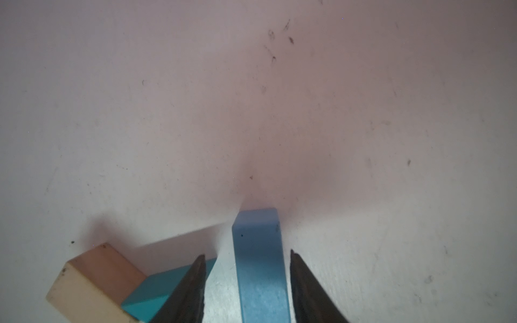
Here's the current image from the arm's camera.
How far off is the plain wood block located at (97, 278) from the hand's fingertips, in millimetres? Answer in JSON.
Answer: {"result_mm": 108}
